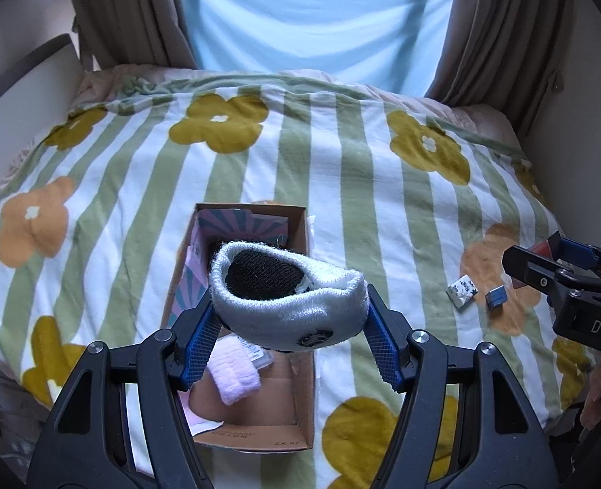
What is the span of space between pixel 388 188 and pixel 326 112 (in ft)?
0.91

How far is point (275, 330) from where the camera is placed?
3.31 inches

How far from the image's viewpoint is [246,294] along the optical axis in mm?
97

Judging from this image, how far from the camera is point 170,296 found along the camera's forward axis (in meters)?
0.26

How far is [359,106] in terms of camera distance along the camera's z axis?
0.61 m

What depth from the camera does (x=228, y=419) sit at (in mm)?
262

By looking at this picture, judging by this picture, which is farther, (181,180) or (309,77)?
(309,77)

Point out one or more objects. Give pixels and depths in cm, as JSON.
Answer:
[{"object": "rolled white sock", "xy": [289, 300], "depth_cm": 8.4}, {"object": "open cardboard box", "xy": [301, 434], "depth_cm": 22.6}, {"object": "small blue-grey cube", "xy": [497, 297], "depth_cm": 37.5}, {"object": "pink cloth", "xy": [234, 377], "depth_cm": 24.3}, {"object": "small white patterned packet", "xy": [461, 290], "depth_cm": 39.4}]

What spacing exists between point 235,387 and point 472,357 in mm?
245

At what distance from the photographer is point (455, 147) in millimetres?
562

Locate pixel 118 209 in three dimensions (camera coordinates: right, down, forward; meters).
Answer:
(-0.368, -0.065, 0.404)

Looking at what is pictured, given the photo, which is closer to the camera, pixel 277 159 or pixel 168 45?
pixel 277 159

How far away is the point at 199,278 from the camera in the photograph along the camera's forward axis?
0.33m

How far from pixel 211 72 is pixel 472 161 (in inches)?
34.26

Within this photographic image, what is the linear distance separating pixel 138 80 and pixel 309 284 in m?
0.98

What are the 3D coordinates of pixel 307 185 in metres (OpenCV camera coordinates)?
(0.014, -0.119, 0.495)

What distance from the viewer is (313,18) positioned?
0.66m

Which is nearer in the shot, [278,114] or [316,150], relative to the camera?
[316,150]
